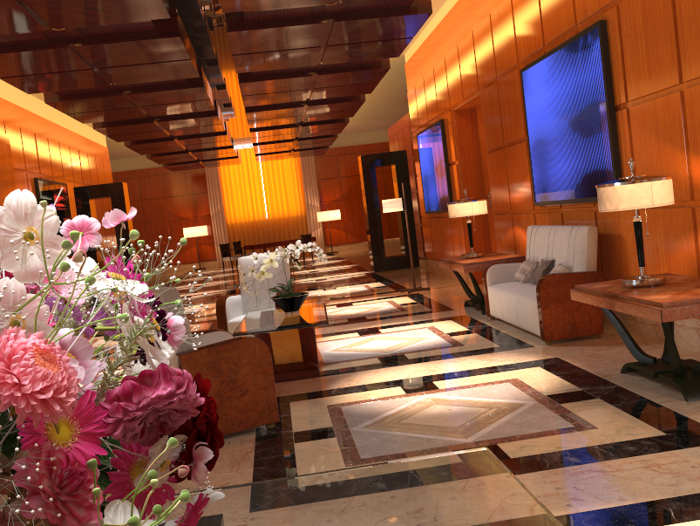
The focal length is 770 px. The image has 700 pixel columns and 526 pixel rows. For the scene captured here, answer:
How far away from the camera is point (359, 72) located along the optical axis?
36.3ft

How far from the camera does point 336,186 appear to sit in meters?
27.8

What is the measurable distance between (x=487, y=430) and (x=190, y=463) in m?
3.65

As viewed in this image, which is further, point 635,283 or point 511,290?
point 511,290

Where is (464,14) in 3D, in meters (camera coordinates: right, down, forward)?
(1.52, -3.31, 10.26)

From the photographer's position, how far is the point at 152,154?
19.2 m

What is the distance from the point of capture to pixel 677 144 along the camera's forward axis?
17.6ft

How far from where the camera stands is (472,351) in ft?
21.5

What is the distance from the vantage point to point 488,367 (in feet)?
19.2

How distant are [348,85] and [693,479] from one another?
31.8ft

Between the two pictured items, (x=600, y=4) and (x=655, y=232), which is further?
(x=600, y=4)

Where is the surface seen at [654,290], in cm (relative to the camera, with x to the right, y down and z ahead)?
(183, 16, 464)

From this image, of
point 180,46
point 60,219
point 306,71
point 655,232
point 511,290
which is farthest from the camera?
point 60,219

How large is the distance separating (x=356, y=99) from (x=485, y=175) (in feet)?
11.3

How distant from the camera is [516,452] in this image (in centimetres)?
385

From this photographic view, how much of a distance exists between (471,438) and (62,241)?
3.70m

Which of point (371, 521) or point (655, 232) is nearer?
point (371, 521)

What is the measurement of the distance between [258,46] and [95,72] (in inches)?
78.5

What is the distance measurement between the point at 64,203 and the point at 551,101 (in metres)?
11.0

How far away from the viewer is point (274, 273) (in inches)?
317

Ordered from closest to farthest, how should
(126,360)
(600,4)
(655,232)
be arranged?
(126,360), (655,232), (600,4)

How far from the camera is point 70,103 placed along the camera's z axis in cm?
1077

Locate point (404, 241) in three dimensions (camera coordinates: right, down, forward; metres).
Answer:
(1.15, -0.46, 16.41)
